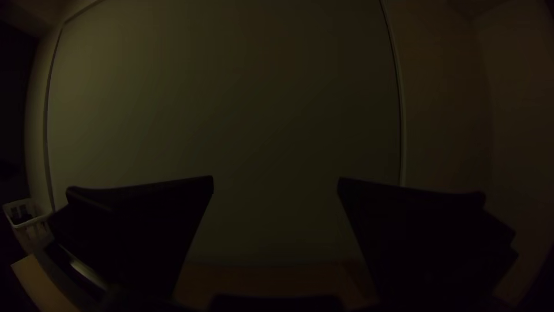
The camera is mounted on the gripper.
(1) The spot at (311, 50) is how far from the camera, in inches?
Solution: 25.2
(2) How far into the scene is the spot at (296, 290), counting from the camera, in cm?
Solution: 43.6
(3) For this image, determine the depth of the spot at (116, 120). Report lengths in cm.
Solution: 58.9
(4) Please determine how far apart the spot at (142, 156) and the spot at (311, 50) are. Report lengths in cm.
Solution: 70.8
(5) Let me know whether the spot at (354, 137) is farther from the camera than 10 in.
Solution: Yes
